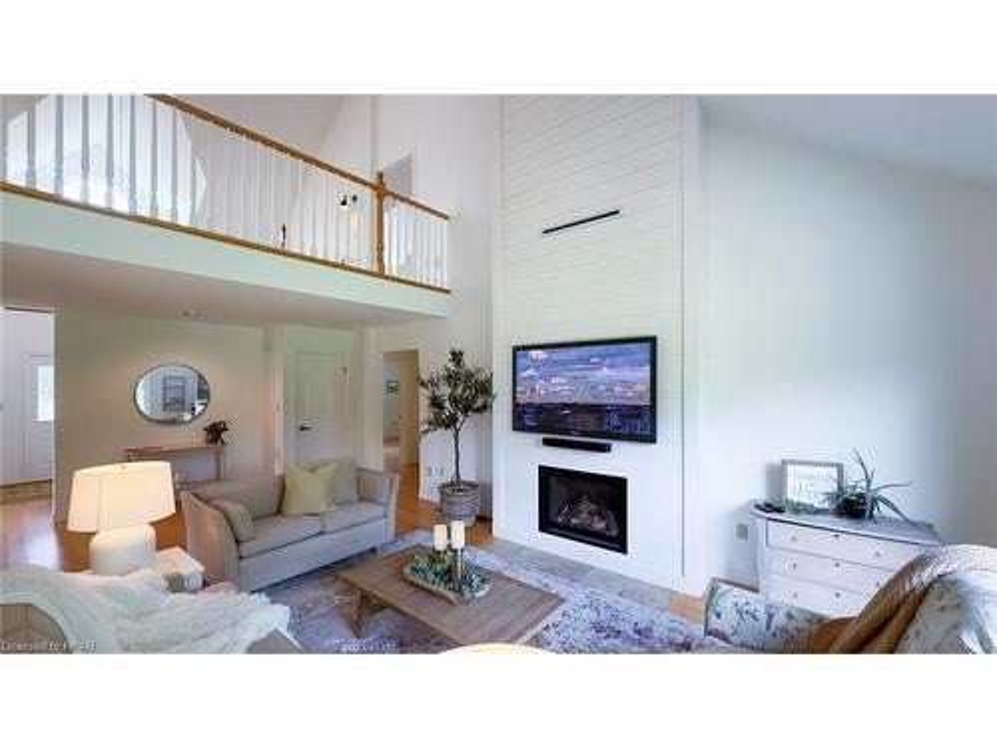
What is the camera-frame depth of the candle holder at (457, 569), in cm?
194.5
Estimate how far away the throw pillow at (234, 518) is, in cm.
246.7
